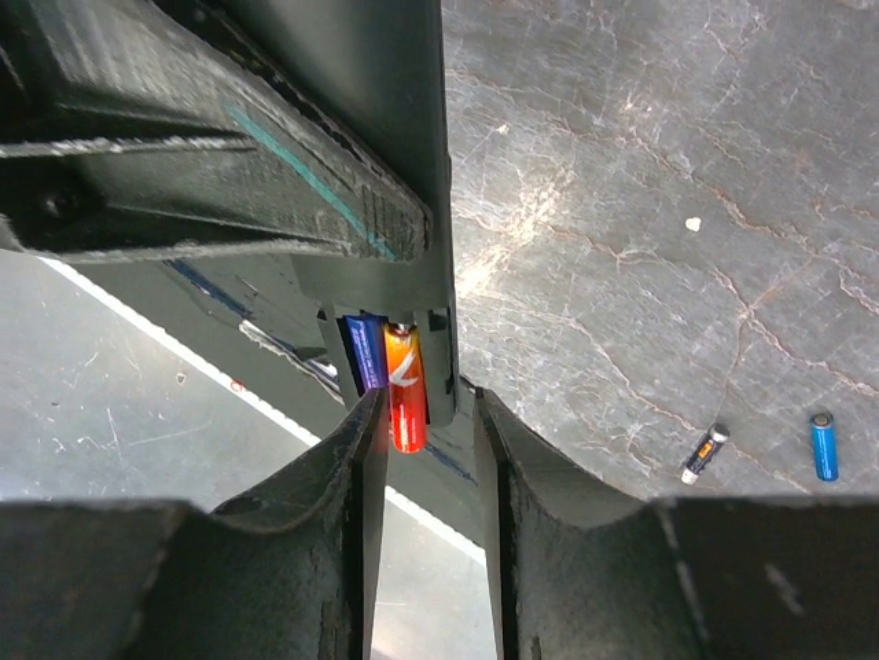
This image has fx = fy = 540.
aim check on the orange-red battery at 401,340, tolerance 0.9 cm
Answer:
no
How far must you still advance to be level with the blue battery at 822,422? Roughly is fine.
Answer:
6 cm more.
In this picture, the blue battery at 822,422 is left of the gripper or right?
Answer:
It's right for the blue battery at 822,422.
